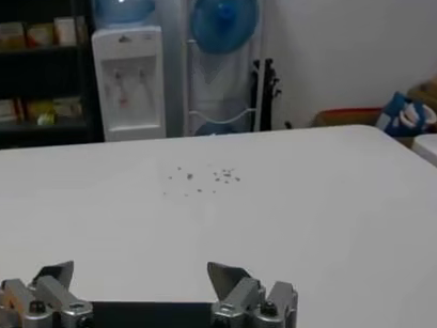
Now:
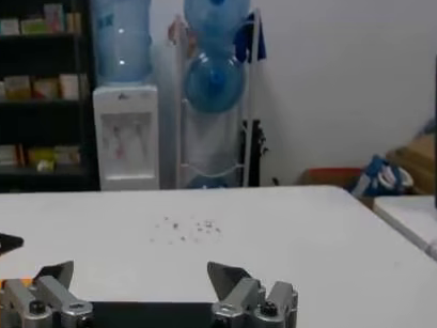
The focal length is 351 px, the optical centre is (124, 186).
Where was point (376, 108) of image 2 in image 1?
[401, 39]
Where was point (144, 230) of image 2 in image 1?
[155, 183]
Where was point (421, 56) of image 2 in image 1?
out of view
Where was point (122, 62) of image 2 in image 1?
[121, 0]
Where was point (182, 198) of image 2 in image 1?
[194, 146]
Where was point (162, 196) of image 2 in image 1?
[171, 144]
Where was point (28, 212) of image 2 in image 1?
[26, 168]
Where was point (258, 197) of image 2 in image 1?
[279, 141]
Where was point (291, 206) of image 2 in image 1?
[317, 150]
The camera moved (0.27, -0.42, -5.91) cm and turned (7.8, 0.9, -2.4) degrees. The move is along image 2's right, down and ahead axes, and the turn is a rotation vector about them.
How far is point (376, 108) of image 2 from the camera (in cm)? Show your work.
In image 1: (401, 39)
Lens distortion: small
Corrected for the turn = (401, 39) rotated by (-7.8, -0.9, 2.4) degrees = (385, 105)
Disparity in x = 385 − 376 = 9 px, too small to triangulate
Estimated depth ≈ 188.3 cm
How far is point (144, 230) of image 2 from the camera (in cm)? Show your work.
In image 1: (155, 183)
Lens distortion: small
Corrected for the turn = (155, 183) rotated by (-7.8, -0.9, 2.4) degrees = (149, 232)
Disparity in x = 149 − 144 = 5 px, too small to triangulate
Estimated depth ≈ 56.7 cm
